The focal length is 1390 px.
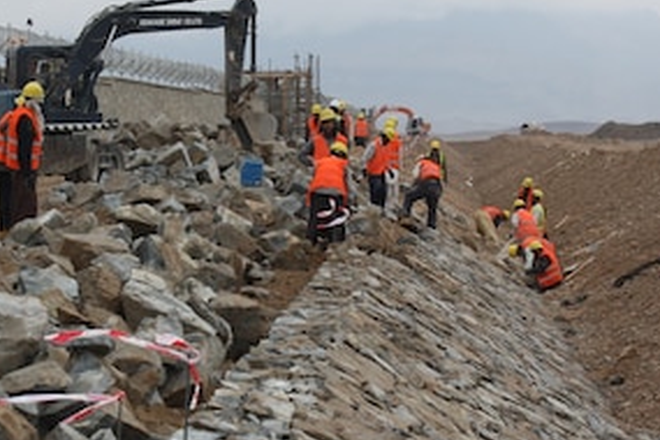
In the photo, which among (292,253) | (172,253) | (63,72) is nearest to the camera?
(172,253)

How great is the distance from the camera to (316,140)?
17468 millimetres

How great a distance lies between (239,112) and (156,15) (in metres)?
2.23

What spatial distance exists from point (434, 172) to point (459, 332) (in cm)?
675

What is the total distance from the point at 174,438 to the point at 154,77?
3921 centimetres

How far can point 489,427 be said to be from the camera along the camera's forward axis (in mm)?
10879

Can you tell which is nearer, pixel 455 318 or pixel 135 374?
pixel 135 374

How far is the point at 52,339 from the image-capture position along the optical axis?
23.6ft

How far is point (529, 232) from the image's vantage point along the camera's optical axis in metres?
23.1

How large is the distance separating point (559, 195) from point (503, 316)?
749 inches

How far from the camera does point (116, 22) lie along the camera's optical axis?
78.6ft

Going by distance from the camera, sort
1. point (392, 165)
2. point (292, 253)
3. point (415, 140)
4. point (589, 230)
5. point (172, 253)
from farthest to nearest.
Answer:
point (415, 140) > point (589, 230) > point (392, 165) > point (292, 253) > point (172, 253)

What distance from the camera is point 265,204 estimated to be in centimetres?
1692

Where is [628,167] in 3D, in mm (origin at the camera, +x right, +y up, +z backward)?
(6791, 1179, -32595)

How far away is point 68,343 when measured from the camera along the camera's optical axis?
24.4 ft

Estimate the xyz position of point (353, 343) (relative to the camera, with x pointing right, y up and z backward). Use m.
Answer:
(0.17, -0.91, -10.24)

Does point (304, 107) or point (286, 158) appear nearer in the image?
point (286, 158)

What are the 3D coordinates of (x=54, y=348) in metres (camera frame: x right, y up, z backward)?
(-1.43, -0.67, -7.12)

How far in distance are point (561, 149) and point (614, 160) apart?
12.7 meters

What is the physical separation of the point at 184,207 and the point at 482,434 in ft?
18.5

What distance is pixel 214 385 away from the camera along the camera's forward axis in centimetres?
841

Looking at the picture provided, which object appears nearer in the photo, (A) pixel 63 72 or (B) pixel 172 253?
(B) pixel 172 253

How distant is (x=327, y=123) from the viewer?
17.0 m
